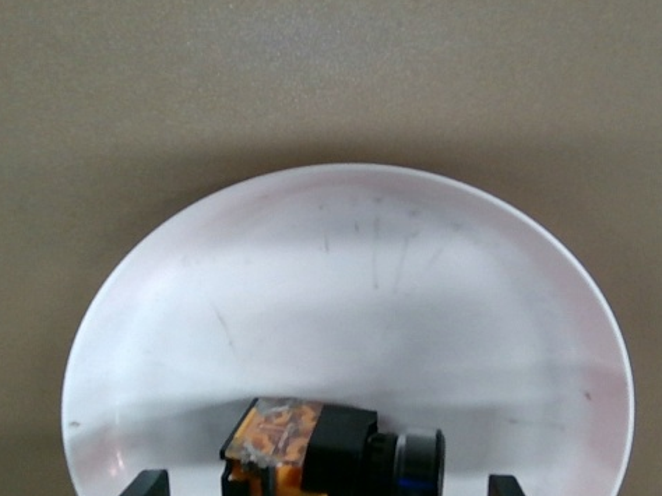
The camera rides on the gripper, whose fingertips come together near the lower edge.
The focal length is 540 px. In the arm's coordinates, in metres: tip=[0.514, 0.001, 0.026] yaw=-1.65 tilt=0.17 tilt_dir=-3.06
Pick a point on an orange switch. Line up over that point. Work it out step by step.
Orange switch: at (326, 477)
Going straight down, the gripper lands at: (333, 487)
Gap right in the image ≈ -0.002 m
Gap up in the image ≈ 0.005 m
Image right, in the arm's axes = (cos(yaw), sin(yaw)) = (cos(-1.65), sin(-1.65)) = (-0.079, -0.997)
Image up, in the arm's axes = (-sin(yaw), cos(yaw)) = (0.997, -0.079)
Move = gap right × image right + gap up × image up = -0.002 × (-0.079, -0.997) + 0.005 × (0.997, -0.079) = (0.005, 0.002) m
Goal = tip + move = (0.514, 0.001) + (0.005, 0.002) = (0.519, 0.003) m
Length of the move = √(0.005² + 0.002²) = 0.005 m
Lined up before moving (within 0.02 m)? 0.005 < 0.02, so yes
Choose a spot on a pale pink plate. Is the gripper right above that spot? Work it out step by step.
Pale pink plate: at (338, 274)
Going straight down, the gripper lands at: (333, 487)
Gap right in the image ≈ 0.002 m
Gap up in the image ≈ 0.058 m
Image right, in the arm's axes = (cos(yaw), sin(yaw)) = (cos(-1.65), sin(-1.65)) = (-0.079, -0.997)
Image up, in the arm's axes = (-sin(yaw), cos(yaw)) = (0.997, -0.079)
Move = gap right × image right + gap up × image up = 0.002 × (-0.079, -0.997) + 0.058 × (0.997, -0.079) = (0.058, -0.007) m
Goal = tip + move = (0.514, 0.001) + (0.058, -0.007) = (0.572, -0.006) m
Length of the move = √(0.058² + (-0.007)²) = 0.058 m
Lined up (within 0.02 m)? 0.058 ≥ 0.02, so no
